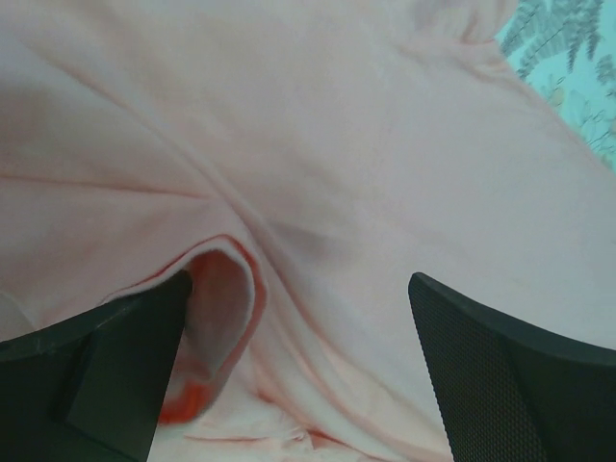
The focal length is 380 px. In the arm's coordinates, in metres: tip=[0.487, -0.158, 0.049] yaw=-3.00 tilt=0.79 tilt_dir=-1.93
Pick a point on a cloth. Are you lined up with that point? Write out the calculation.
Cloth: pixel (306, 154)
Where the gripper would land if it went straight down: (269, 261)
Gap right in the picture: about 0.018 m
Gap up in the picture: about 0.048 m
Picture right, in the arm's axes = (cos(yaw), sin(yaw)) = (cos(-3.00), sin(-3.00)) = (-0.990, -0.141)
Picture up, in the arm's axes = (-sin(yaw), cos(yaw)) = (0.141, -0.990)
Move = gap right * picture right + gap up * picture up = 0.018 * (-0.990, -0.141) + 0.048 * (0.141, -0.990) = (-0.011, -0.050) m
New position = tip + move = (0.487, -0.158) + (-0.011, -0.050) = (0.476, -0.208) m
Length of the move = sqrt((-0.011)^2 + (-0.050)^2) = 0.051 m
Lined up (within 0.02 m)? 0.051 >= 0.02, so no
